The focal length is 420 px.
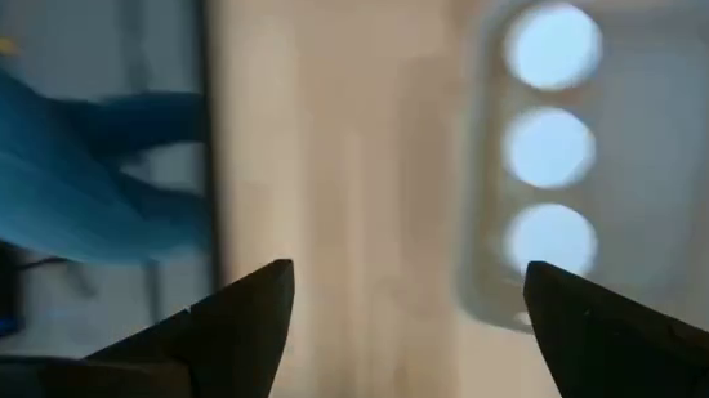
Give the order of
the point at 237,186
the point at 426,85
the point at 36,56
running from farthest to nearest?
the point at 36,56, the point at 237,186, the point at 426,85

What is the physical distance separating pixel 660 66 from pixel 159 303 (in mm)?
1747

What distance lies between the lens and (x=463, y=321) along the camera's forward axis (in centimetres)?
32.7

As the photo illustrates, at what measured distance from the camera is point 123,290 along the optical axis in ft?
5.684

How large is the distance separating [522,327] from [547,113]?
0.162 metres

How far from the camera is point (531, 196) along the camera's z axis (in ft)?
0.997

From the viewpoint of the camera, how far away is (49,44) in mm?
1955

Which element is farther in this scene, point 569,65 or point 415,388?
point 415,388

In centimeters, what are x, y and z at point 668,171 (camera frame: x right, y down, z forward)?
(20.5, -1.8, 26.8)

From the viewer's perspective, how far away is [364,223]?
0.364 metres

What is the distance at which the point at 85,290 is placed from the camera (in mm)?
1832

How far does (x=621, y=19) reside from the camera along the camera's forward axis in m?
0.277

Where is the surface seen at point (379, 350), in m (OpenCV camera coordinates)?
(0.022, 0.132, 0.357)

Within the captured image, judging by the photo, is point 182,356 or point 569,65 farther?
point 569,65

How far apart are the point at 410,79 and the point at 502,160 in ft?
0.328

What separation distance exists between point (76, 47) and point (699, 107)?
2256mm

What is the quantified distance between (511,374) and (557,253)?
0.129 m

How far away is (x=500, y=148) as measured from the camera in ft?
1.031

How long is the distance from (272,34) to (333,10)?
66 mm

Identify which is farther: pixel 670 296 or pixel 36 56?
pixel 36 56

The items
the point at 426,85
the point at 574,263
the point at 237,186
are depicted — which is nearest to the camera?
the point at 574,263

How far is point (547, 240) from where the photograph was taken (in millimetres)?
236

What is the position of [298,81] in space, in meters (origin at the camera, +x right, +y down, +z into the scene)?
(-0.052, -0.109, 0.391)
